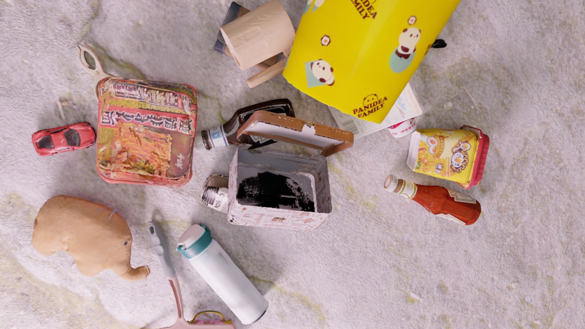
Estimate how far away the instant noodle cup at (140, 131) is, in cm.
74.6
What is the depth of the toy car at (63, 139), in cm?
75.3
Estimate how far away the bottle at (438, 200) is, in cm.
85.9
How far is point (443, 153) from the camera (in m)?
0.760
